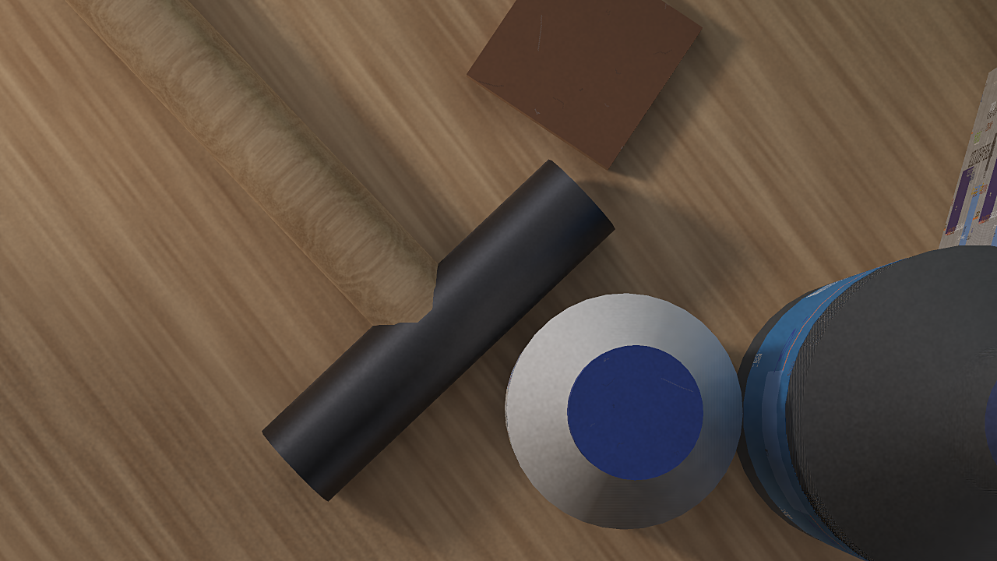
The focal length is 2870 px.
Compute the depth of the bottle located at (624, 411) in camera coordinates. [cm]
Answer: 63.8 cm
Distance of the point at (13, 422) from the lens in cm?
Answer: 81.0 cm
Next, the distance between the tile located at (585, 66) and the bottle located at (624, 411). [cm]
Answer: 19.3 cm
